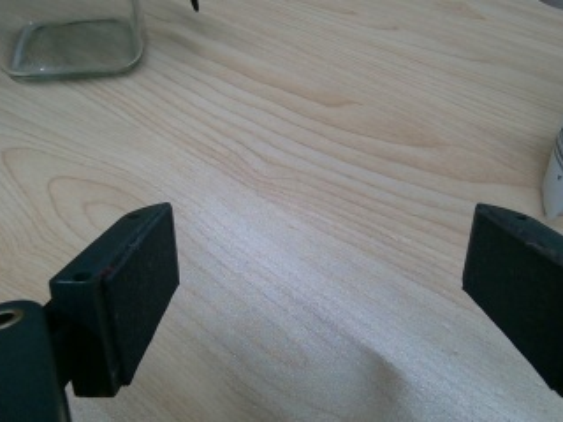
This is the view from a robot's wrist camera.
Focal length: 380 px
the spot at (446, 313) camera depth: 131 millimetres
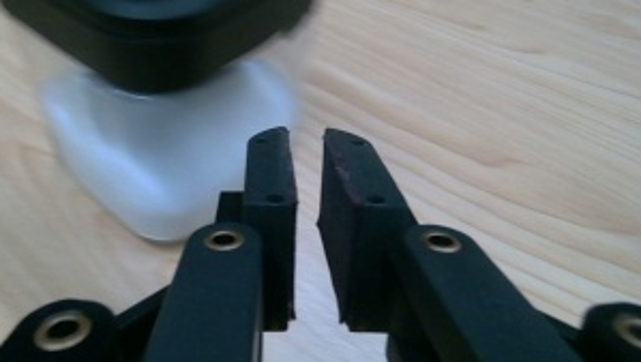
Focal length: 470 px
the spot at (451, 213) camera depth: 179 millimetres
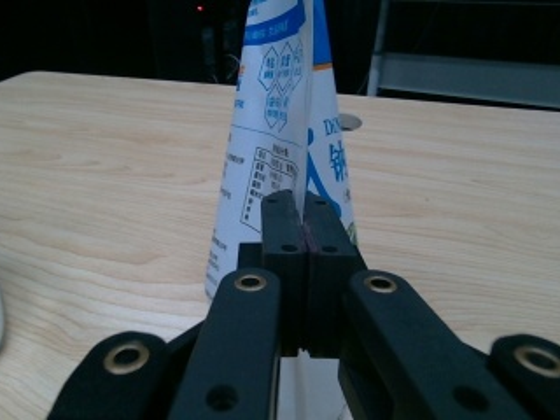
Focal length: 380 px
the spot at (422, 46) camera depth: 1469 millimetres
